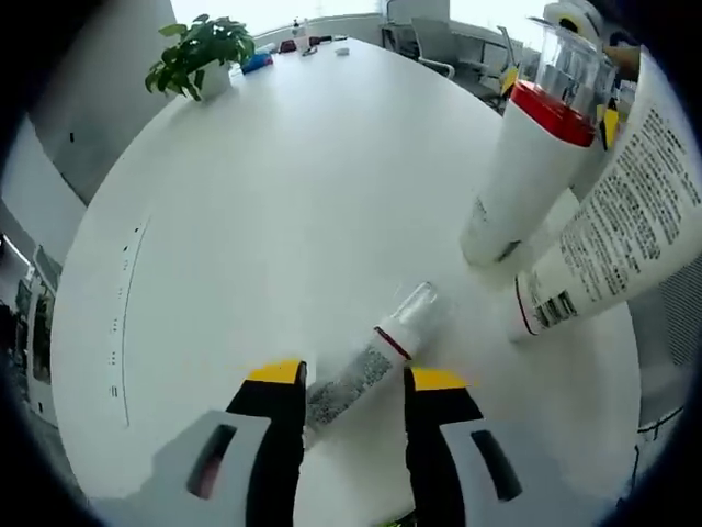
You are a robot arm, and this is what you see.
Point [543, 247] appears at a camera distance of 16 cm.
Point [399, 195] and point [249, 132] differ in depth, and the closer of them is point [399, 195].
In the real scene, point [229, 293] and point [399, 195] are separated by 17 cm, point to point.
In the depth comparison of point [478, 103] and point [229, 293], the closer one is point [229, 293].
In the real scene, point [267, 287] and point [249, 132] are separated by 28 cm, point to point.
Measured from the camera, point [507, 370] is 12 cm away.
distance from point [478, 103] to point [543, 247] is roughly 31 cm
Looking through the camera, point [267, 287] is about 17 cm away.
